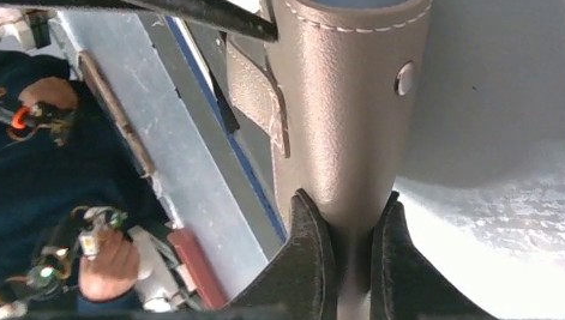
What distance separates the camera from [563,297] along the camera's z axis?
134mm

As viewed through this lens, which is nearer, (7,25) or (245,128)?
(245,128)

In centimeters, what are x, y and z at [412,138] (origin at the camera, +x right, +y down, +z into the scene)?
(4.2, -0.7, 16.1)

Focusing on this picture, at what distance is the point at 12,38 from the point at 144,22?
30.72 inches

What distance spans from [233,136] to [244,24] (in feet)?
0.651

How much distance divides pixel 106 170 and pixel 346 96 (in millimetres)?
982

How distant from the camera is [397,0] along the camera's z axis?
0.096 metres

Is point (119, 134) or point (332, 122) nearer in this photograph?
point (332, 122)

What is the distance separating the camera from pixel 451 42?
125 mm

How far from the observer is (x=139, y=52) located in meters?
0.409

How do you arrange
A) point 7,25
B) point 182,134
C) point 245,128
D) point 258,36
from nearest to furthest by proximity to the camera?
1. point 258,36
2. point 245,128
3. point 182,134
4. point 7,25

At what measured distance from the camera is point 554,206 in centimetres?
12.0

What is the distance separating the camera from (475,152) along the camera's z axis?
137mm

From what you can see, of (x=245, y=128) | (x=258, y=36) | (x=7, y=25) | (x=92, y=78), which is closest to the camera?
(x=258, y=36)

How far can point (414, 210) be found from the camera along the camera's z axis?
0.181 m

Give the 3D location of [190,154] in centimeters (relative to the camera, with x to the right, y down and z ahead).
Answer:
(-7.4, -0.5, 44.2)

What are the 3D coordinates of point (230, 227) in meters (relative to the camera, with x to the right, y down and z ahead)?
(-0.041, 0.055, 0.440)

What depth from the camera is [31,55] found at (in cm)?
101.7

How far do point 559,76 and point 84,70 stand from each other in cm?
65.7

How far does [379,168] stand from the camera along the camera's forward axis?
0.346ft

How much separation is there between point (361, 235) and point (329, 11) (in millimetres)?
51

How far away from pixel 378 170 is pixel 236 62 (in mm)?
67
